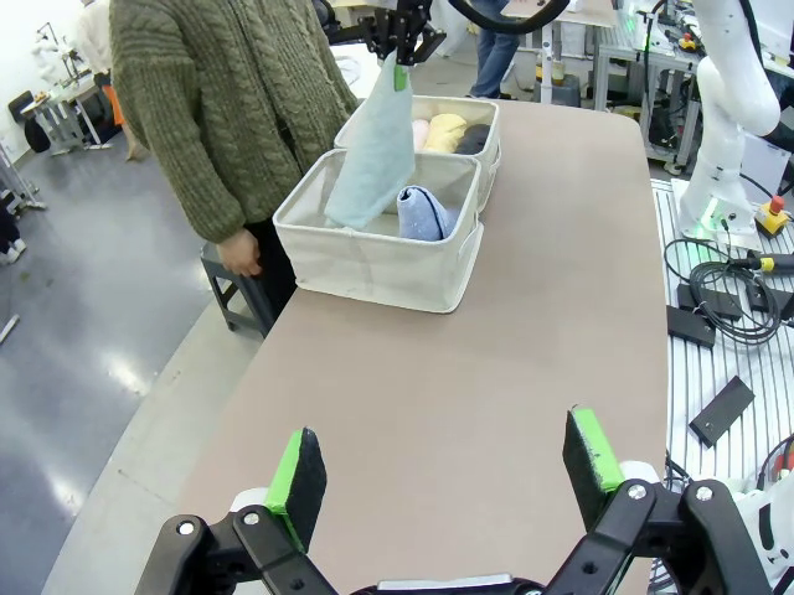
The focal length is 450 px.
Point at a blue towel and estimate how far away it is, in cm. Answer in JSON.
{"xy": [426, 222], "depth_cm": 58.9}
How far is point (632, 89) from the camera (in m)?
2.549
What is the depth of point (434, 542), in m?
0.456
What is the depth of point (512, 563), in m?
0.427
